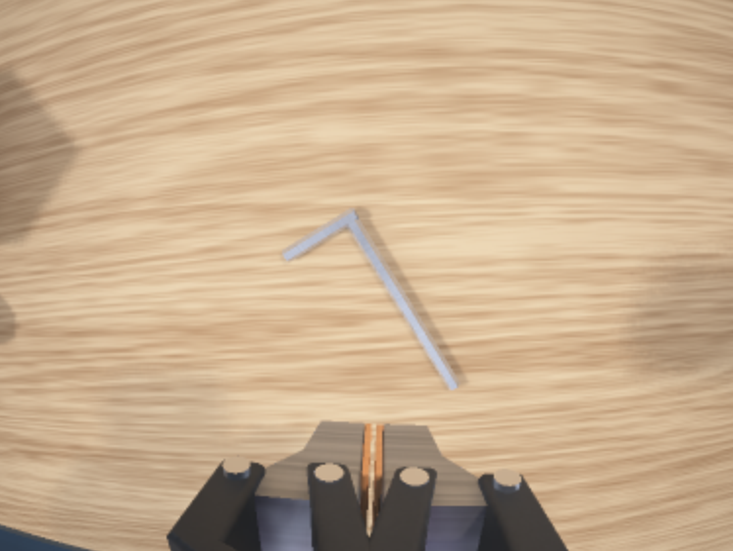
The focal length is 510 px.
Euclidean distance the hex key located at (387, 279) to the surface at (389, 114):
2.2 in
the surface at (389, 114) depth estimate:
6.4 in
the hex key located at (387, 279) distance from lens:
6.9 in
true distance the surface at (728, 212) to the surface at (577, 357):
3.4 in
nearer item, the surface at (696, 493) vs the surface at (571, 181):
the surface at (571, 181)
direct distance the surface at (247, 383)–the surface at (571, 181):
5.7 in
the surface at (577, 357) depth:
7.3 in
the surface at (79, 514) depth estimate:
9.1 in
